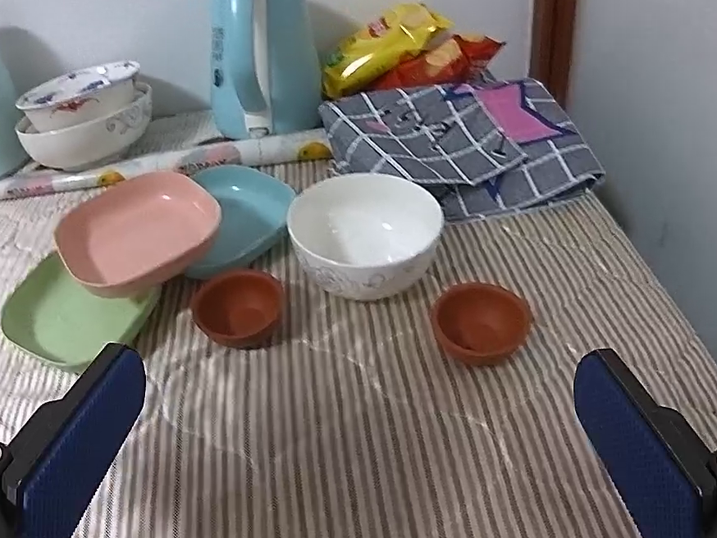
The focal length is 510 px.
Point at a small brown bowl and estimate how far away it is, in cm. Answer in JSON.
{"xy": [480, 321], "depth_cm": 37.1}
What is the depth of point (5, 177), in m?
0.596
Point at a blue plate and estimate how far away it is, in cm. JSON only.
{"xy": [252, 198], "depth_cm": 51.3}
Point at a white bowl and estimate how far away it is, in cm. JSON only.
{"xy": [366, 235], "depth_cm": 44.7}
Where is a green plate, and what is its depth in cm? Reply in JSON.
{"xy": [52, 317], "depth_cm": 38.9}
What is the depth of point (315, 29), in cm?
70.6
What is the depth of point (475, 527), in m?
0.251
